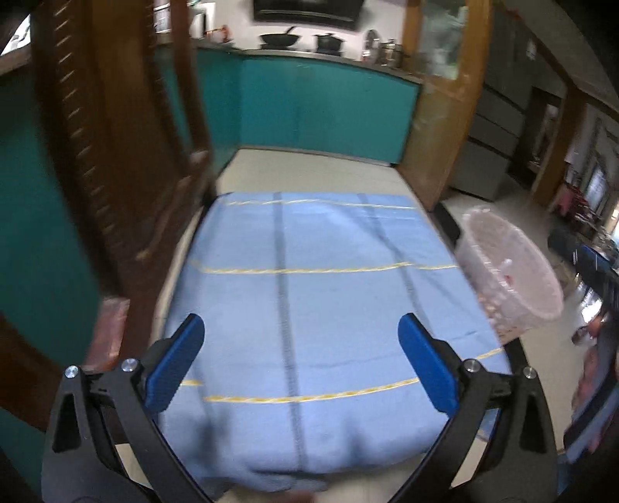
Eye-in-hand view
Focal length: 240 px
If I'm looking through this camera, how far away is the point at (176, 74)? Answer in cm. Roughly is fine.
23 cm.
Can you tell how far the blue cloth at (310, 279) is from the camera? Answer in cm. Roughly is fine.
29 cm.
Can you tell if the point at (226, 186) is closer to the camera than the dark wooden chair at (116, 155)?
Nope.
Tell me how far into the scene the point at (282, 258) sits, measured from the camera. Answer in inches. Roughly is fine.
12 in.
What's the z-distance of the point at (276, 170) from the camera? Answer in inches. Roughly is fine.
58 in.
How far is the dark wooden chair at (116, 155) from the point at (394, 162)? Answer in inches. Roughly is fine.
77 in.
